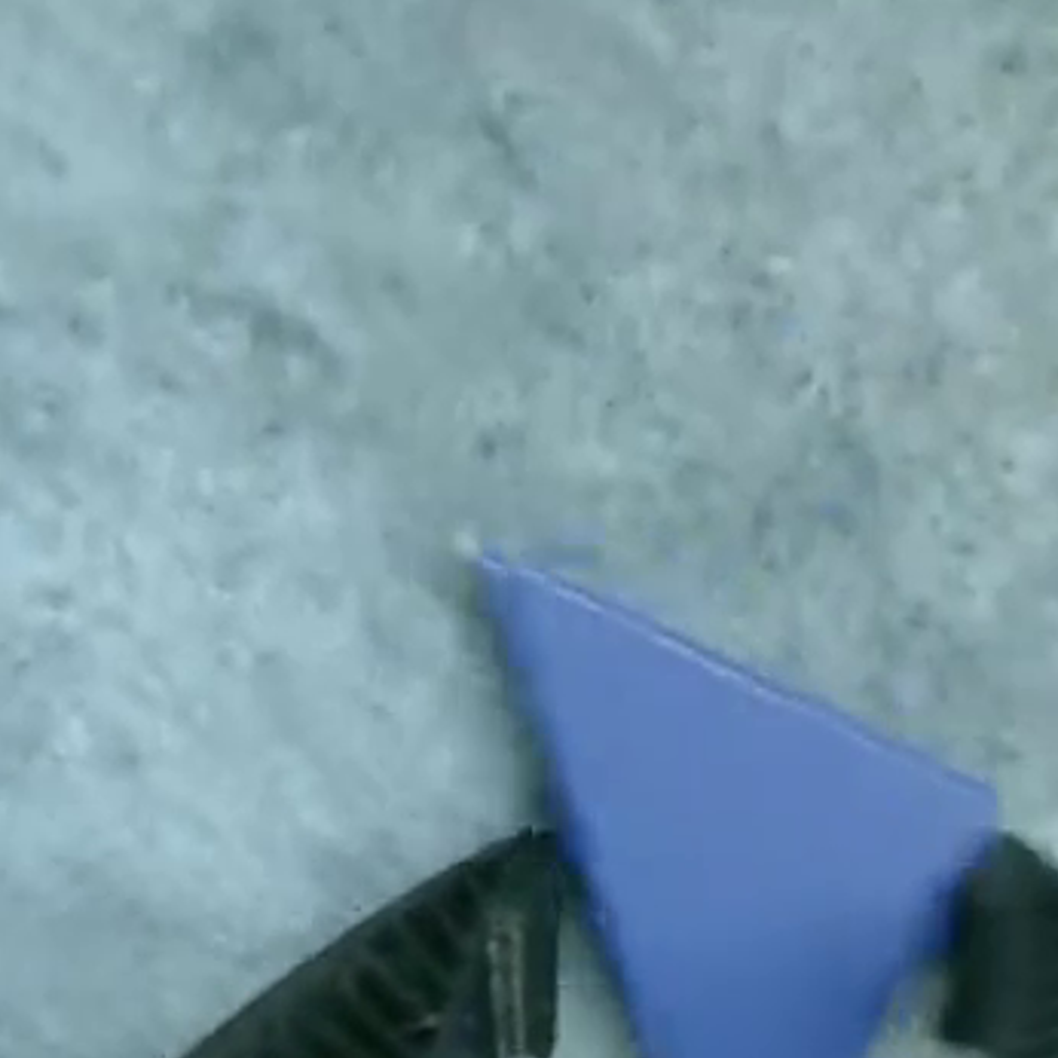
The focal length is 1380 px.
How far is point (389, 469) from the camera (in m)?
0.114
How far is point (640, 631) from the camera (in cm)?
11.2
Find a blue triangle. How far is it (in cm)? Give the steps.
Location: (772, 854)
Edge pixels: (603, 937), (996, 803)
Size in the image = sqrt((996 - 603)**2 + (937 - 803)**2) = 415 px
Real size ~ 3.4 cm
Depth = focal length * real size / size in the image = 1380 * 3.4 / 415 = 11.3 cm
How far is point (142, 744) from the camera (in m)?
0.113
